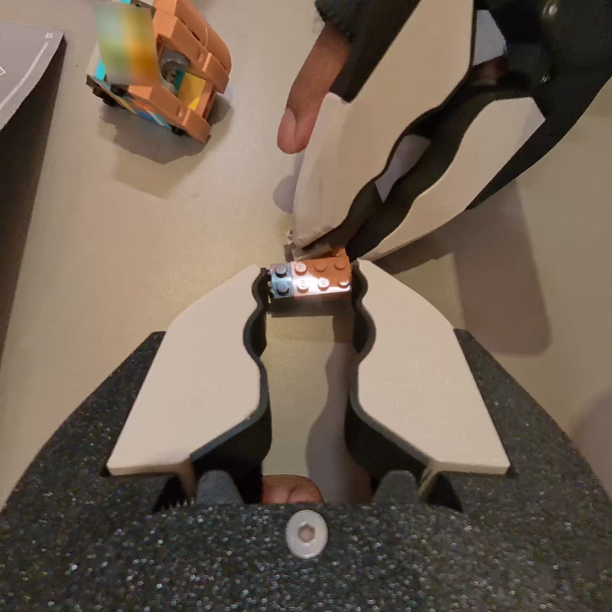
From the lens, the spot at (531,293) is about 18 cm away.
The spot at (423,354) and the spot at (88,297) differ in depth, and the closer of them is the spot at (423,354).
When the spot at (456,262) and the spot at (319,248) are compared by camera distance, the farther is the spot at (456,262).
Between the spot at (604,55) and the spot at (500,603), the one lying at greater depth is the spot at (604,55).
